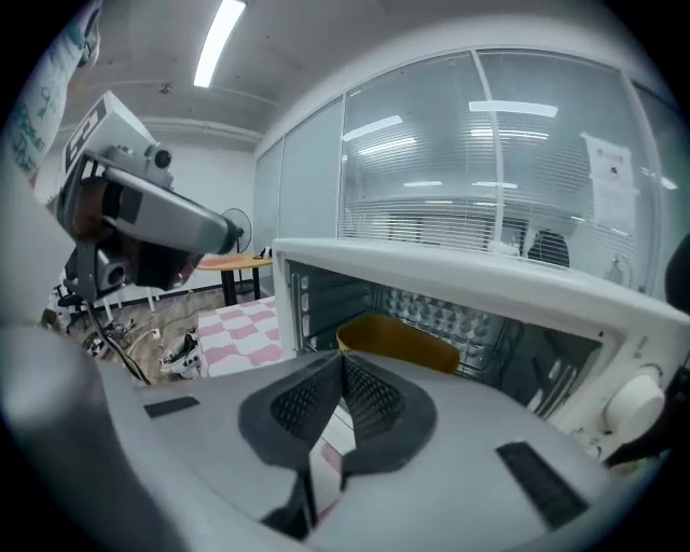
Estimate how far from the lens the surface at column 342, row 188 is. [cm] Roughly 121.5 cm from the viewpoint.
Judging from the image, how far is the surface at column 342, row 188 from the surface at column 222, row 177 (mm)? Best guess: 2490 mm.
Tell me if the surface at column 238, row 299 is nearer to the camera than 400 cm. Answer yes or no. yes
